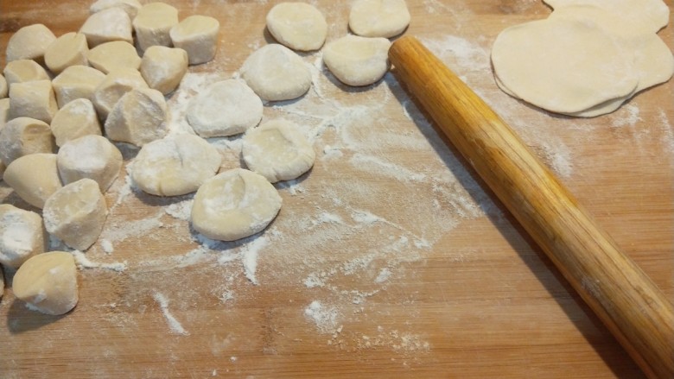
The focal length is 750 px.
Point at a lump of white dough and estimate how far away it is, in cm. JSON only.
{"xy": [234, 205], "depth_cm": 39.5}
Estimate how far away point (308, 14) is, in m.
0.47
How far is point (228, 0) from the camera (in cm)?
49.1
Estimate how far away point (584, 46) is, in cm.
44.6
